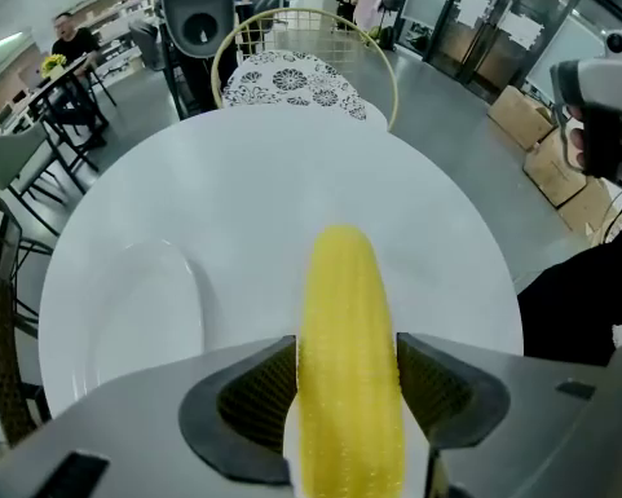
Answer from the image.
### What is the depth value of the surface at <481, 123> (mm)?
1552 mm.

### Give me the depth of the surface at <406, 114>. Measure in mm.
1488 mm.

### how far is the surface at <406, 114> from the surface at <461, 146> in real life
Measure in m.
0.617 m.

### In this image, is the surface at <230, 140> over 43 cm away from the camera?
No.

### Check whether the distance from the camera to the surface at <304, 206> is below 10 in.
Yes.

